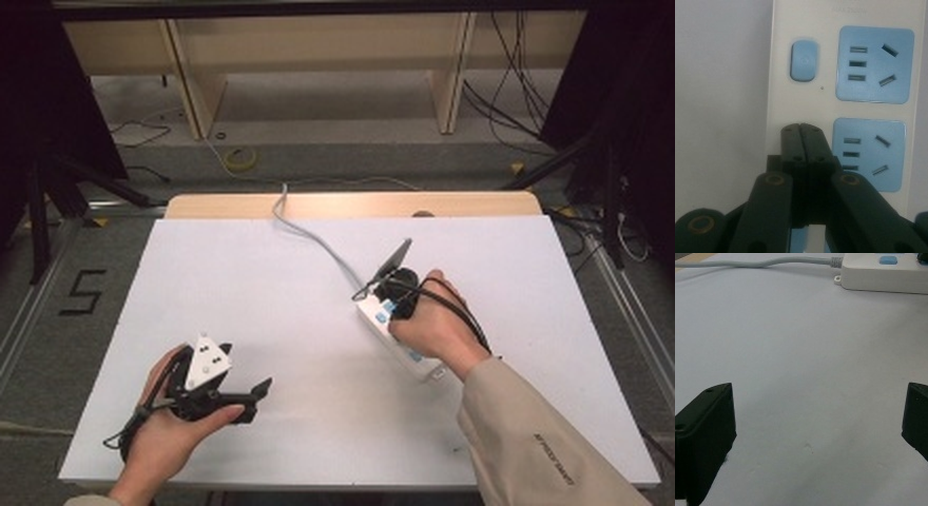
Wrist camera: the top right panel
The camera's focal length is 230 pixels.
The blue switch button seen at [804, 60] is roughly 11 millimetres across.
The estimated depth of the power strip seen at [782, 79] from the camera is 107 millimetres.
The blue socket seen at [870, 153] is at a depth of 108 millimetres.
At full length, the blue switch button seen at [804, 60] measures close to 18 millimetres.
